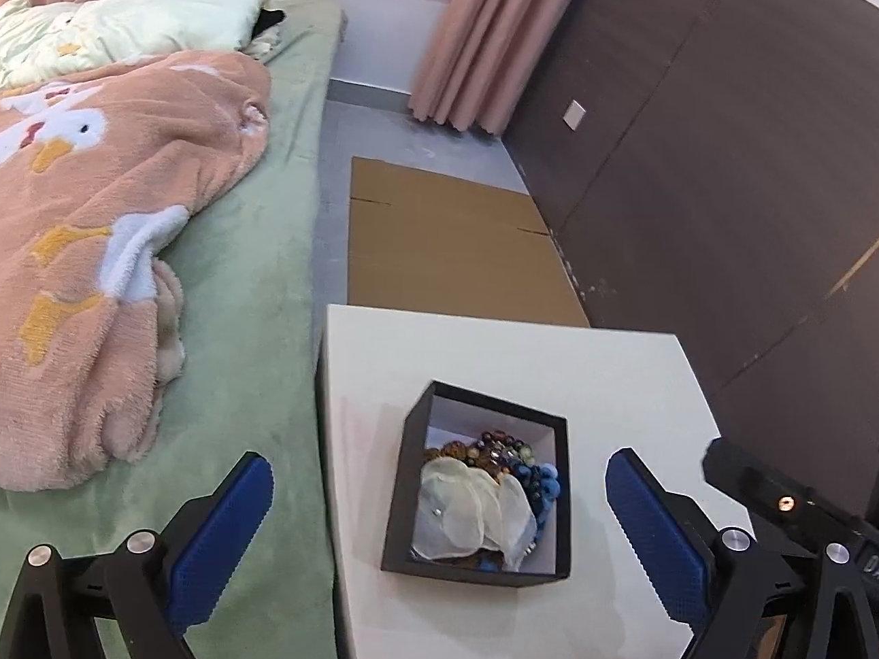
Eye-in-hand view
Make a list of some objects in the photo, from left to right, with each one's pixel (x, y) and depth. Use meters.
- brown cardboard sheet: [420, 241], 1.147 m
- black open box: [444, 413], 0.281 m

